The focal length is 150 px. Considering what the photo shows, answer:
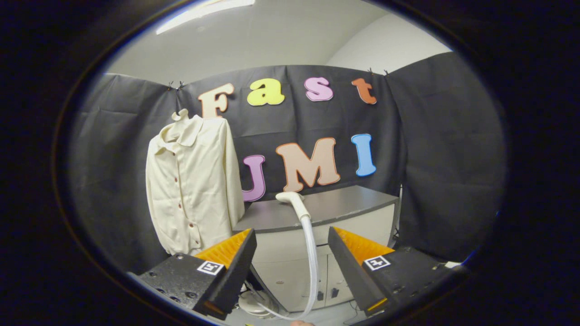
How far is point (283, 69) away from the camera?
2.688 feet

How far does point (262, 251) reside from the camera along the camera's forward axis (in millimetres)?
339

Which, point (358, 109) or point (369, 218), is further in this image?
point (358, 109)

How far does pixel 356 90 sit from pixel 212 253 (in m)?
1.16

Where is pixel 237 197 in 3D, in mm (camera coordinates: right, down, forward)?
(-183, 117, 438)

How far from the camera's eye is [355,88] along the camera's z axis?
846 millimetres

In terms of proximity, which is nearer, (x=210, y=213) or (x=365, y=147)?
(x=210, y=213)

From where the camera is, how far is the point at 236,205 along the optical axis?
0.42m

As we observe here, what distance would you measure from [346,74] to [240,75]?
793 mm

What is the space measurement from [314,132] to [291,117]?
168 mm

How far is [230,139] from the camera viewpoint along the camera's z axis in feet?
1.48

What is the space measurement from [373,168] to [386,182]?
143mm

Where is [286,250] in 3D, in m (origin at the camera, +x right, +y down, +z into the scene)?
(-0.023, 0.268, 0.342)

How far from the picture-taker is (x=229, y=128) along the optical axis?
454 millimetres

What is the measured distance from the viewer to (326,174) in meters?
0.84

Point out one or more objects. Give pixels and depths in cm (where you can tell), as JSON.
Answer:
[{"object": "cream shirt", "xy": [192, 185], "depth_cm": 38.6}, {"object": "pale hose", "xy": [311, 258]}, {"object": "pale hanger hook", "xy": [181, 114]}, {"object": "grey-topped table", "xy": [344, 203]}, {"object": "garment steamer", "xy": [292, 199]}]

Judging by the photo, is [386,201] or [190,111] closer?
[386,201]

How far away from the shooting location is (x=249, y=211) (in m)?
0.54
